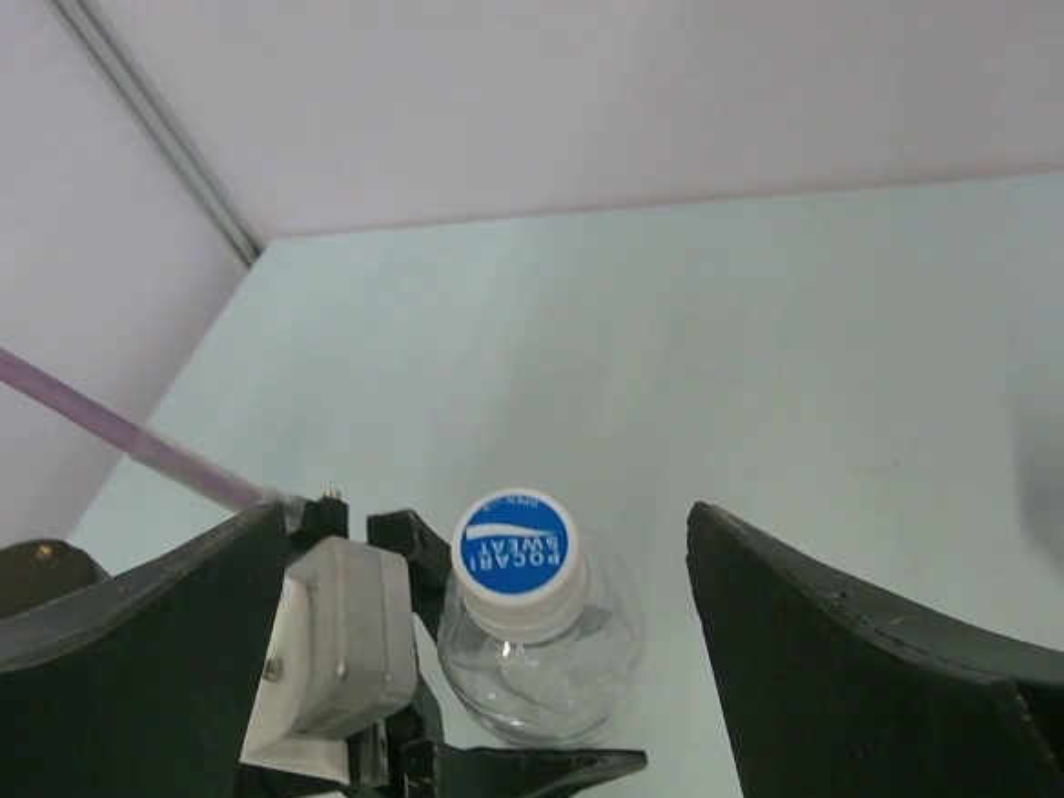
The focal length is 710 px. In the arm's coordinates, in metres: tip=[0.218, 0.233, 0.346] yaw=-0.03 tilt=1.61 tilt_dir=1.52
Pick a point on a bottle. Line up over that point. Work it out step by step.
Bottle: at (540, 638)
Spot straight below the gripper: (523, 579)
Error right in the image: about -0.003 m
Error up in the image: about -0.005 m
Image right, in the arm's axes = (cos(yaw), sin(yaw)) = (cos(-0.03), sin(-0.03)) = (1.000, -0.030)
Image up, in the arm's axes = (-sin(yaw), cos(yaw)) = (0.030, 1.000)
Move = error right * image right + error up * image up = -0.003 * (1.000, -0.030) + (-0.005) * (0.030, 1.000) = (-0.003, -0.005) m
Goal = tip + move = (0.218, 0.233) + (-0.003, -0.005) = (0.215, 0.228) m
Length of the move = sqrt((-0.003)^2 + (-0.005)^2) = 0.006 m
Lined up already (within 0.02 m)? 0.006 < 0.02, so yes
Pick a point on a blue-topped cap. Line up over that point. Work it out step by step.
Blue-topped cap: at (520, 565)
Spot straight below the gripper: (523, 579)
Error right in the image: about 0.000 m
Error up in the image: about 0.003 m
Image right, in the arm's axes = (cos(yaw), sin(yaw)) = (cos(-0.03), sin(-0.03)) = (1.000, -0.030)
Image up, in the arm's axes = (-sin(yaw), cos(yaw)) = (0.030, 1.000)
Move = error right * image right + error up * image up = 0.000 * (1.000, -0.030) + 0.003 * (0.030, 1.000) = (0.000, 0.003) m
Goal = tip + move = (0.218, 0.233) + (0.000, 0.003) = (0.218, 0.236) m
Length of the move = sqrt(0.000^2 + 0.003^2) = 0.003 m
Lined up already (within 0.02 m)? 0.003 < 0.02, so yes
